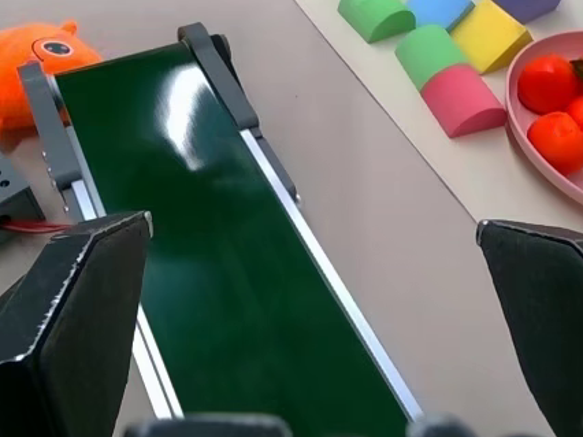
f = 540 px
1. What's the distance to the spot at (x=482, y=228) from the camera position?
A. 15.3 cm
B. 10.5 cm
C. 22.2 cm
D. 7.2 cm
B
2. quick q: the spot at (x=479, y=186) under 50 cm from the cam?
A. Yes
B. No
A
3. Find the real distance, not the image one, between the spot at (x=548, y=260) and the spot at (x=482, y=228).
2.5 cm
